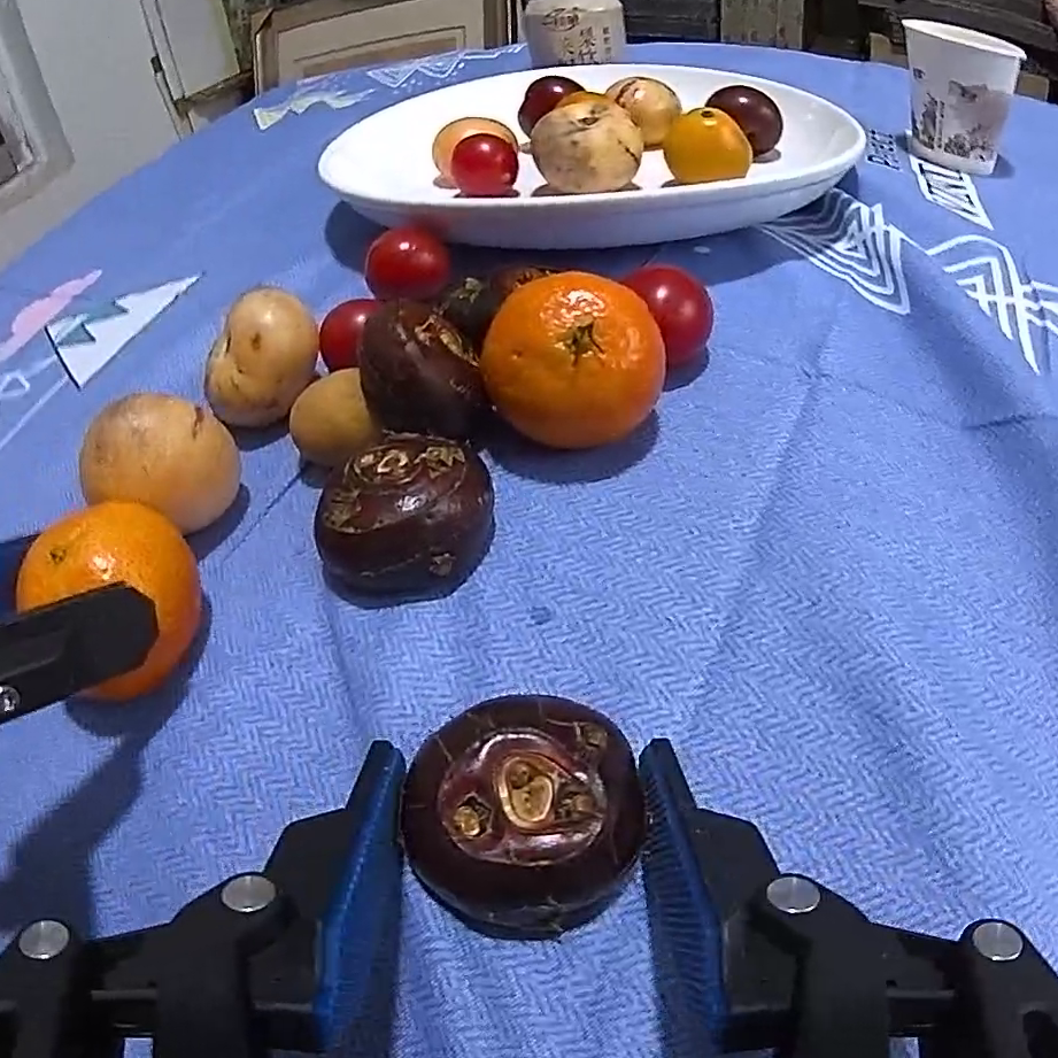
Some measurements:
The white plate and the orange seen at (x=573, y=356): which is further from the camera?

the white plate

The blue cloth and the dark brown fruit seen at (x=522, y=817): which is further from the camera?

the blue cloth

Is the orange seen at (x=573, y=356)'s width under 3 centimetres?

nope

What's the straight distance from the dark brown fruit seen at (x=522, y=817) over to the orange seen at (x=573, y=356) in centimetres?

approx. 10.4 centimetres

